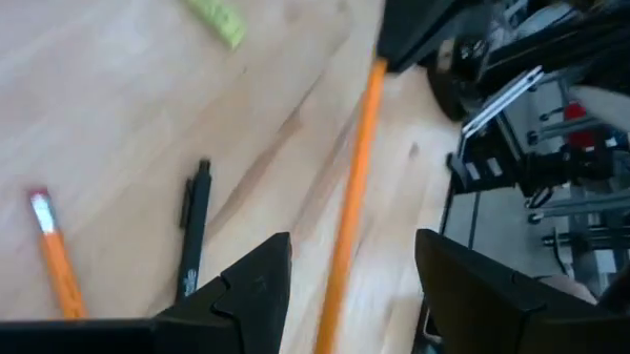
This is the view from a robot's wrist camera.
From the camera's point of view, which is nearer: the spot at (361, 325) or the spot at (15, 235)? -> The spot at (15, 235).
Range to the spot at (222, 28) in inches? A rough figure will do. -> 9 in.
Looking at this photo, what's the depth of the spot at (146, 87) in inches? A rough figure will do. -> 8 in.
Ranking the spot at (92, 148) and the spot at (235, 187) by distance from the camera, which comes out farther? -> The spot at (235, 187).
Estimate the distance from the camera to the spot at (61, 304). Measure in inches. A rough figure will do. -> 6 in.
